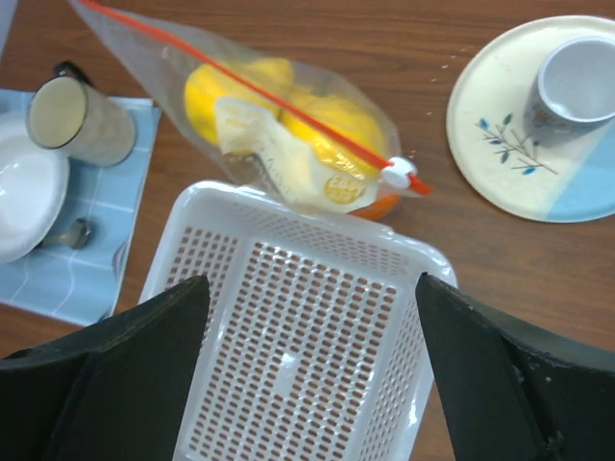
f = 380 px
Operator: Which direction, left or right, is a sideways-moving arm going if it passes over the grey cup before the white slider? Answer in JSON.
Robot: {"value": "left"}
Operator: Would shoving the grey cup rightward bring it closer to the middle of the picture? Answer in JSON.
Robot: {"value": "no"}
Operator: If a sonar at the camera pinged, whose echo would come back last, the grey cup or the white slider? Answer in JSON.
Robot: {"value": "the grey cup"}
Operator: Taking the gripper as zero, is the white slider's sideways error toward the camera's right or left? Answer in JSON.
Robot: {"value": "right"}
